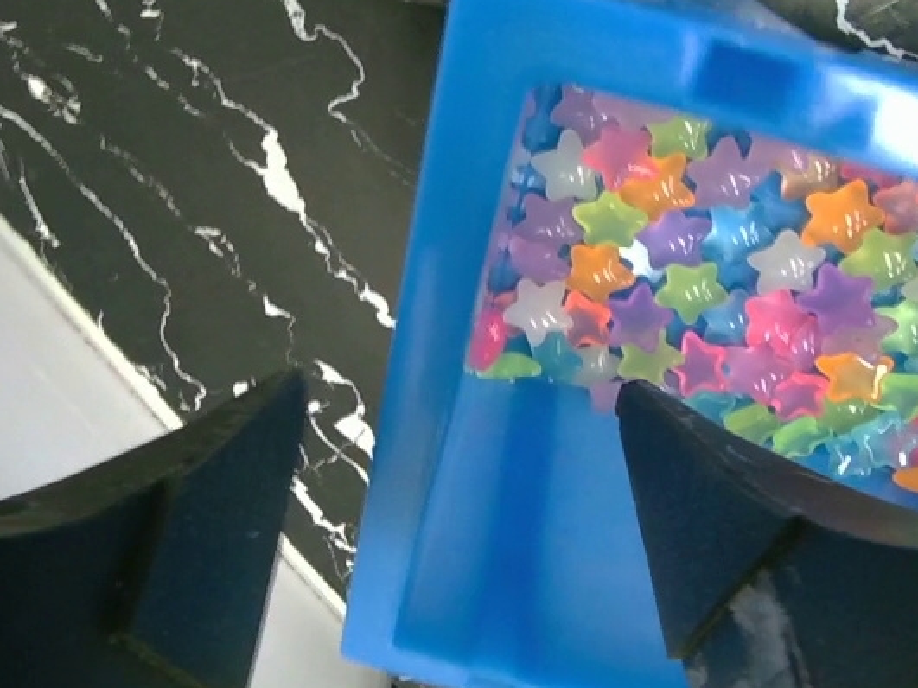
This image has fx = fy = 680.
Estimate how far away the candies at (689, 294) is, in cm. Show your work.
Physical span: about 2.1 cm
Edge pixels: (655, 296), (726, 292)
Span in pixels = sqrt((726 - 655)^2 + (296 - 292)^2) = 71 px
Distance from the camera = focal length * physical span / span in pixels = 680 * 2.1 / 71 = 20.1 cm
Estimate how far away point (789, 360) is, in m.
0.213
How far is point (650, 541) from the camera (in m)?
0.125
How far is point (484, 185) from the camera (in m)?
0.090
